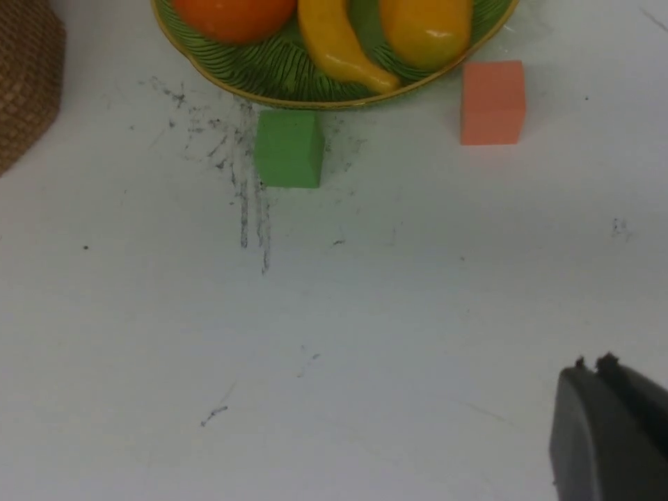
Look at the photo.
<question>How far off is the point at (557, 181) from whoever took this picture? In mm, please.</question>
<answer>The camera is separated from the point at (557, 181) by 380 mm.</answer>
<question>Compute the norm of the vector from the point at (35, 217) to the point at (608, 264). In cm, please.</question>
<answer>The segment joining the point at (35, 217) and the point at (608, 264) has a length of 35.9 cm.</answer>
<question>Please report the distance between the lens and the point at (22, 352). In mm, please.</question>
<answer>Seen from the camera, the point at (22, 352) lies at a depth of 384 mm.</answer>
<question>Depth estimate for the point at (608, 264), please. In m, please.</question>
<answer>The depth of the point at (608, 264) is 0.355 m.</answer>
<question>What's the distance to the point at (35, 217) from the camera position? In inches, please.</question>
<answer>Along the camera's viewing axis, the point at (35, 217) is 16.7 in out.</answer>
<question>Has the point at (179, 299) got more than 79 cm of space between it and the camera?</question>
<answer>no</answer>
